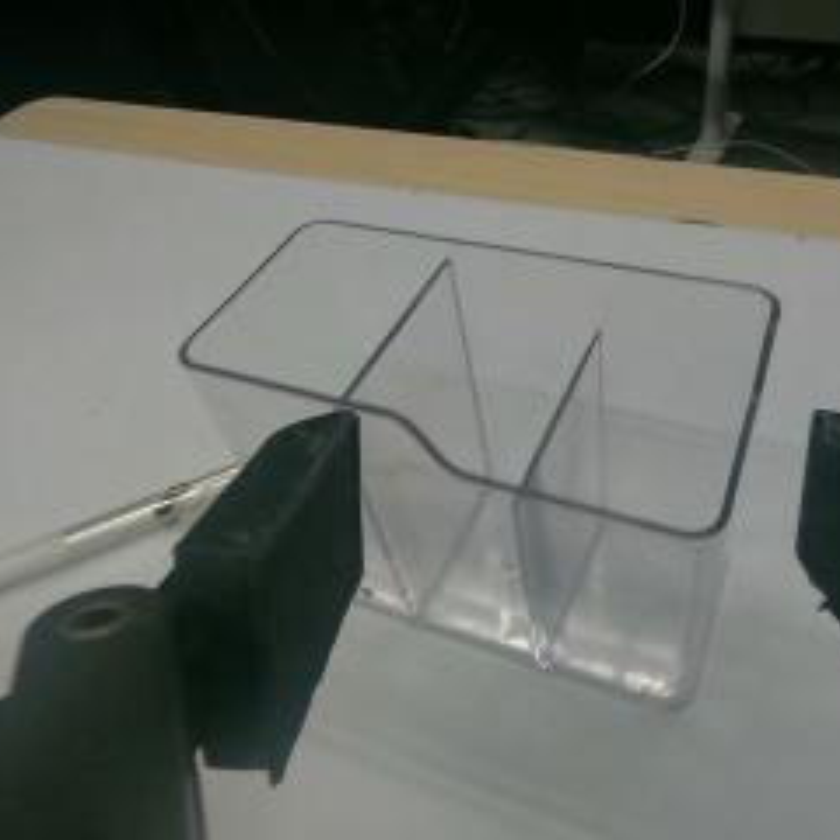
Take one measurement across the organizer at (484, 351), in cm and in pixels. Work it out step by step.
Real size ≈ 11.3 cm
Edge pixels: (419, 624), (498, 247)
Apparent size = sqrt((498 - 419)^2 + (624 - 247)^2) = 385 px
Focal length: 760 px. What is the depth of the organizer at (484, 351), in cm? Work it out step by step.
Depth = focal length * real size / apparent size = 760 * 11.3 / 385 = 22.3 cm
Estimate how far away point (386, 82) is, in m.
1.639
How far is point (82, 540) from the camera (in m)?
0.264
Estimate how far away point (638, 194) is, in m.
0.432
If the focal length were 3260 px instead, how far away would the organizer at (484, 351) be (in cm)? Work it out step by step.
Depth = focal length * real size / apparent size = 3260 * 11.3 / 385 = 95.7 cm
